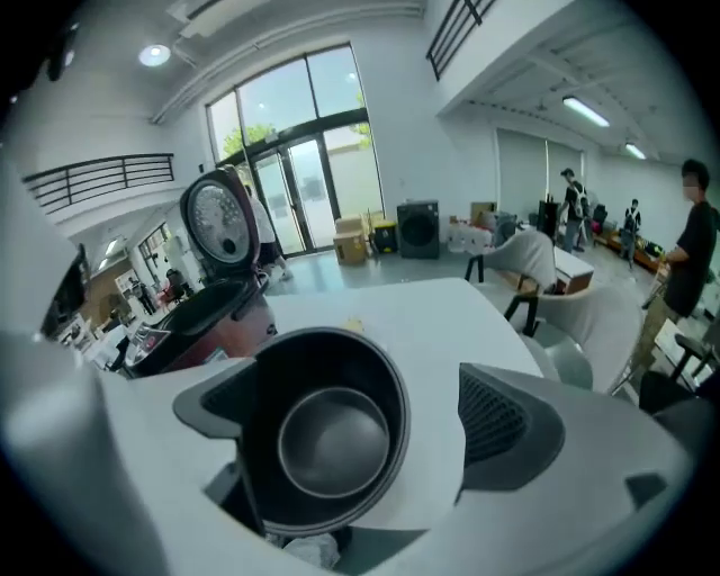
<question>Give the depth of the spot at pixel x=443, y=209 relative to the camera. (in m) Digits only.</question>
<answer>2.85</answer>
<question>Is the spot at pixel x=291, y=263 further back in the scene than the spot at pixel x=403, y=261? Answer yes or no.</question>
<answer>Yes.</answer>
<question>Less than 2 m between the lens and the spot at pixel x=291, y=233? Answer yes or no.</question>
<answer>No.</answer>
